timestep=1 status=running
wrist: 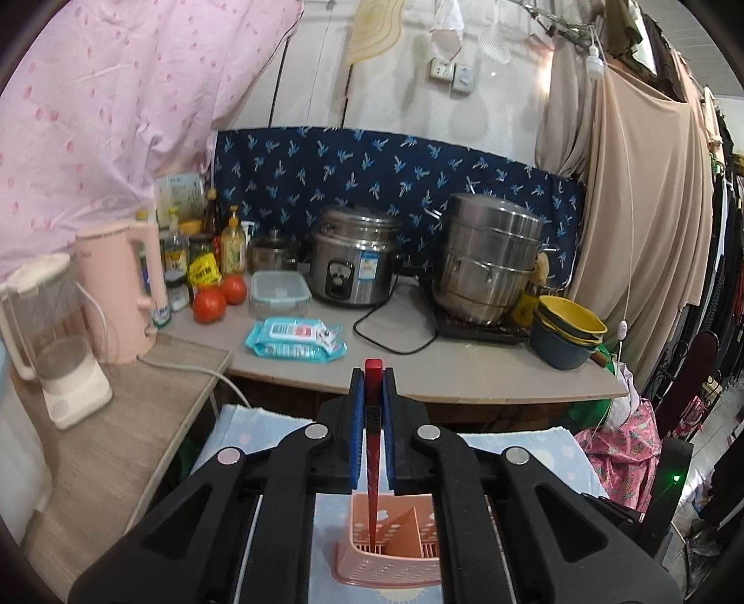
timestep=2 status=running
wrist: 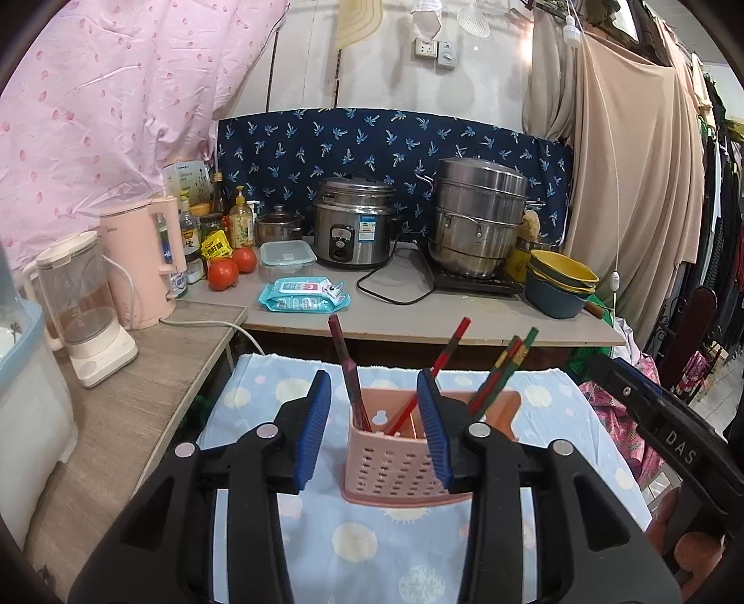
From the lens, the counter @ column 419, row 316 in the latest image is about 65.4 centimetres away.
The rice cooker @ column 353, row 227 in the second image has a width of 22.6 centimetres.
